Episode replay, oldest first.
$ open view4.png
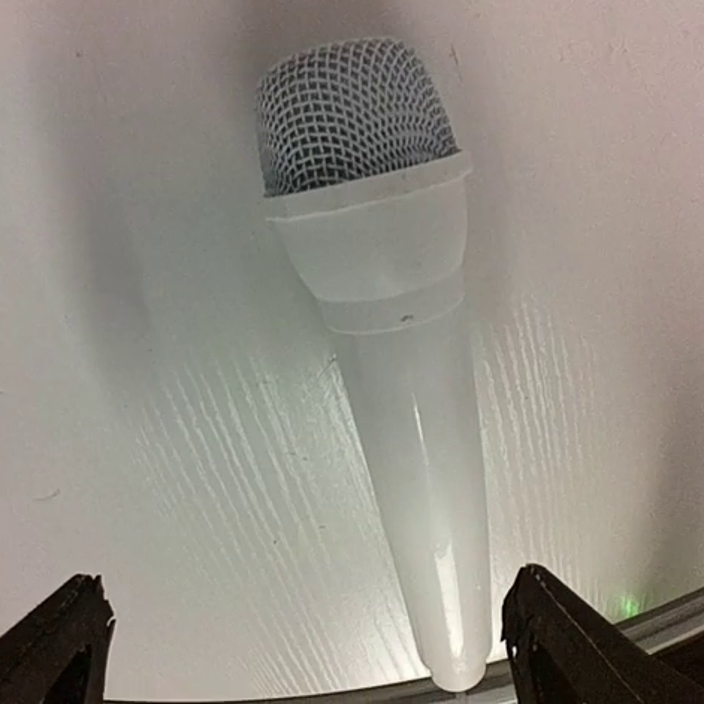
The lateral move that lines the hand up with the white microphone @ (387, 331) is 19mm right.
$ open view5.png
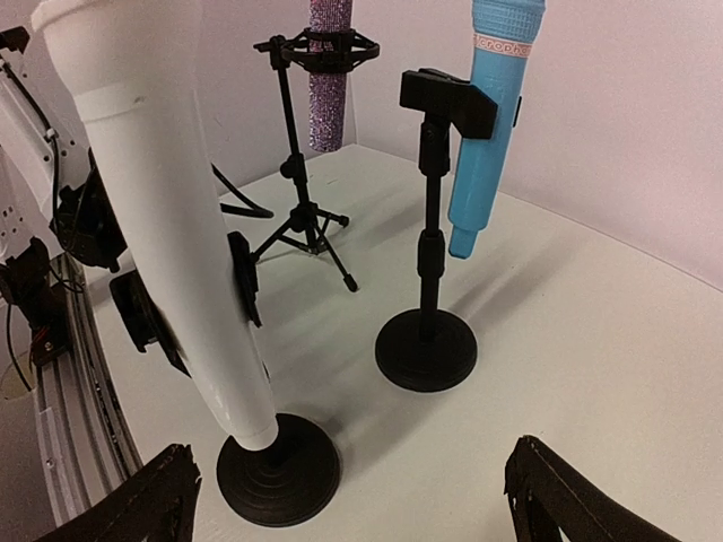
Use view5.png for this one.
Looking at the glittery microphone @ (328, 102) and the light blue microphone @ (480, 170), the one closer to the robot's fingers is the light blue microphone.
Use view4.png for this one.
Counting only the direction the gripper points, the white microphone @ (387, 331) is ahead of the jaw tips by 45mm.
